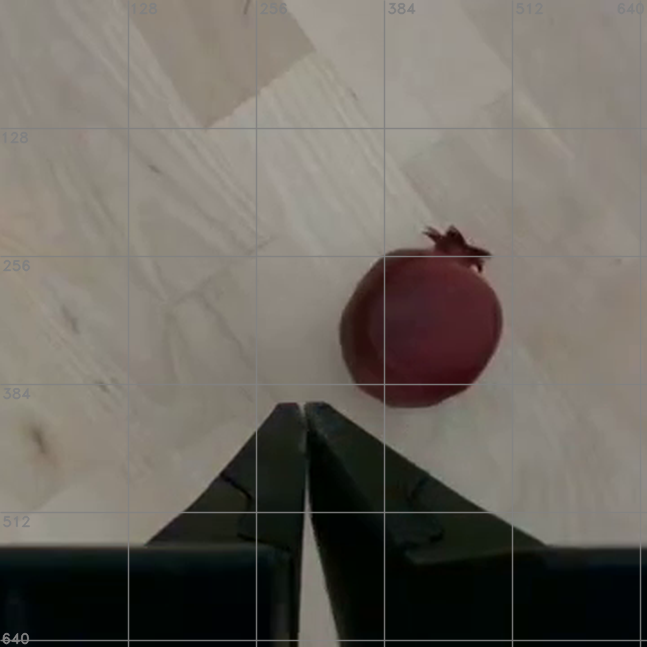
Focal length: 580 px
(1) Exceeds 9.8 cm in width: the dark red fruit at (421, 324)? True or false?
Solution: False.
